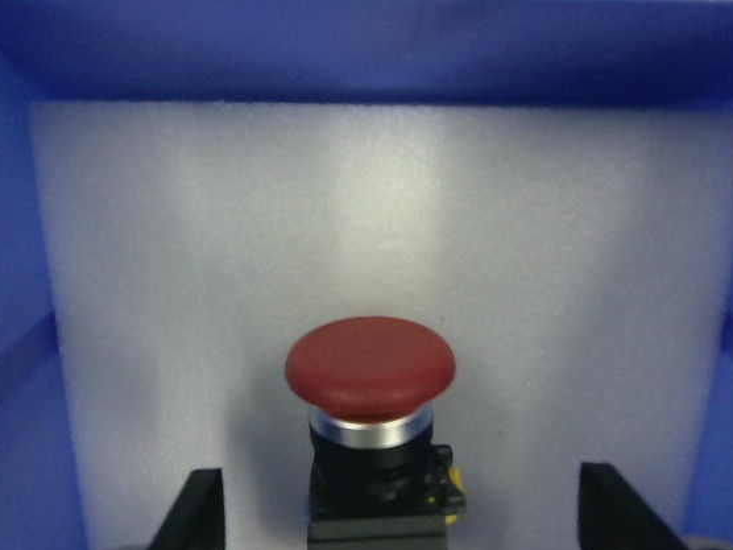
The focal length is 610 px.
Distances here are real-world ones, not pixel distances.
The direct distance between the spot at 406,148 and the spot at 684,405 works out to 4.1 inches.
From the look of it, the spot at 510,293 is 6.3 inches from the camera.
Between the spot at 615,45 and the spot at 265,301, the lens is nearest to the spot at 615,45.
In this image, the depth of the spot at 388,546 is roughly 5.5 inches.
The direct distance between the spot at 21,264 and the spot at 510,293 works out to 4.7 inches.
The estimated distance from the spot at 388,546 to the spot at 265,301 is 2.6 inches.
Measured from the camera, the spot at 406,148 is 5.8 inches away.
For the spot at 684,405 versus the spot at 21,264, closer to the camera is the spot at 21,264.
